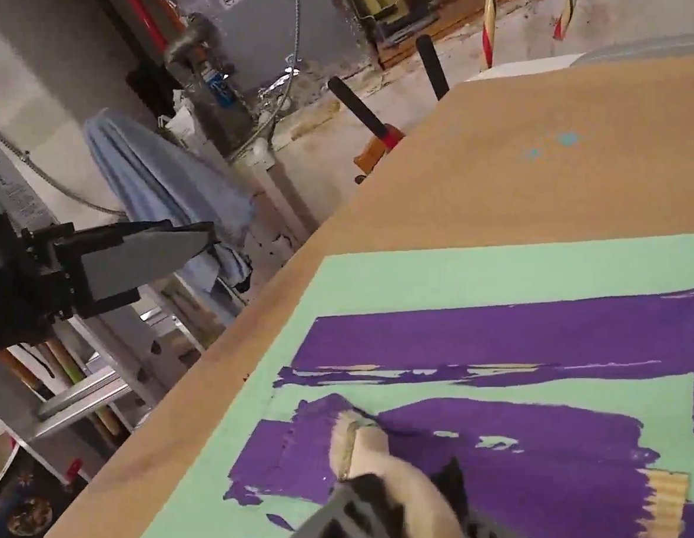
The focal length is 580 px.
What distance separates the spot at (154,315) from the camera? 1.28 m
Is the camera closer to the spot at (6,137) than to the spot at (634,413)? Return a boolean. False
Of the spot at (459,12) and the spot at (583,265), which one is farther from the camera? The spot at (459,12)
Any idea how far the spot at (6,137) is from the spot at (459,12)? 1.08 m
Which is nearer in depth, the spot at (468,482) or the spot at (311,139)? The spot at (468,482)
